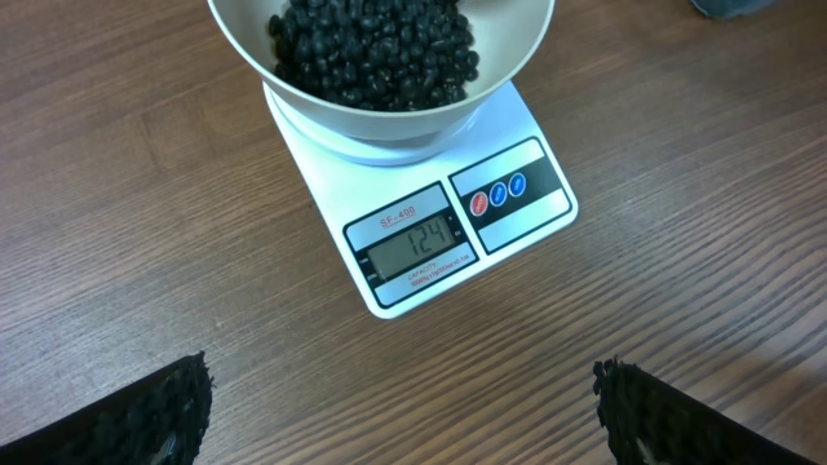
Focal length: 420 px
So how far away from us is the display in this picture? 25.5 cm
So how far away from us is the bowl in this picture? 23.6 cm
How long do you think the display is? 4.9 cm
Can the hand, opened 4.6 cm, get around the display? yes
